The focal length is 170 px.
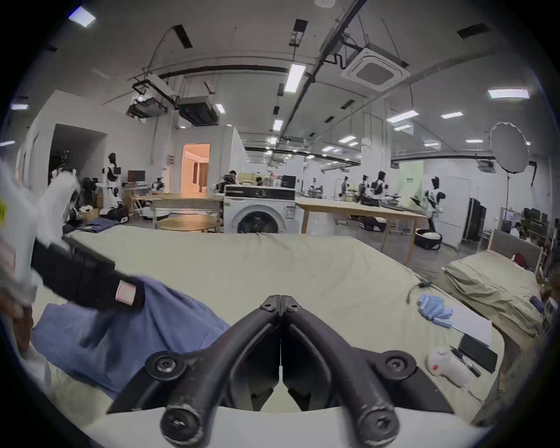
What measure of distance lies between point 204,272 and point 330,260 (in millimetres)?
490

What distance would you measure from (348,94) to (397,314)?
312.87 inches

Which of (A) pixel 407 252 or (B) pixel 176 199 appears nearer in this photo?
(B) pixel 176 199

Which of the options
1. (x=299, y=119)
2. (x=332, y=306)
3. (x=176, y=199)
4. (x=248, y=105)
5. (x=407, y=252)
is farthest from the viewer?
(x=299, y=119)

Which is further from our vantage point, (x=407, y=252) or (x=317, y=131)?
(x=317, y=131)

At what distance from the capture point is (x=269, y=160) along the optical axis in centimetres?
782.1

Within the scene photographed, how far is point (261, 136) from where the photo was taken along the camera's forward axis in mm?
7933

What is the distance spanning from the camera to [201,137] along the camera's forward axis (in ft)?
17.55

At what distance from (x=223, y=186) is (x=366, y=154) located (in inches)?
232.98

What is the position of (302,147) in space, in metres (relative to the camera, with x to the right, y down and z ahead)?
(1.188, -4.103, 8.273)

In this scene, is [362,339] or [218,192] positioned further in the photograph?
[218,192]

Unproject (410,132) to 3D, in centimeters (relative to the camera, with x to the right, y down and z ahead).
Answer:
(631.0, -443.2, 557.1)

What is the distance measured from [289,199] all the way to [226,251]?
32.05 inches

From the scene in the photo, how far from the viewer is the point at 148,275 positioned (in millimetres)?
408

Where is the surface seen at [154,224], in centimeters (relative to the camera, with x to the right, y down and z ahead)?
(-140.4, 0.7, 151.0)

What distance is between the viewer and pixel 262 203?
132.1cm

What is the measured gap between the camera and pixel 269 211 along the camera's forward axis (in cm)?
135.2

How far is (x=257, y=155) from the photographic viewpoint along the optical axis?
7.73m

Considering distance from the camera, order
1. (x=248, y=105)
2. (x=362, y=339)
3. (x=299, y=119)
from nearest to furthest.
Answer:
(x=362, y=339) < (x=248, y=105) < (x=299, y=119)

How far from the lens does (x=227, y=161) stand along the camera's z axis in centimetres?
576.2

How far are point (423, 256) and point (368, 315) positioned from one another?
322.5 cm

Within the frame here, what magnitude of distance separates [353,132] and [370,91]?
2.48 meters

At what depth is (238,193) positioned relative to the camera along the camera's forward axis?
1284 millimetres
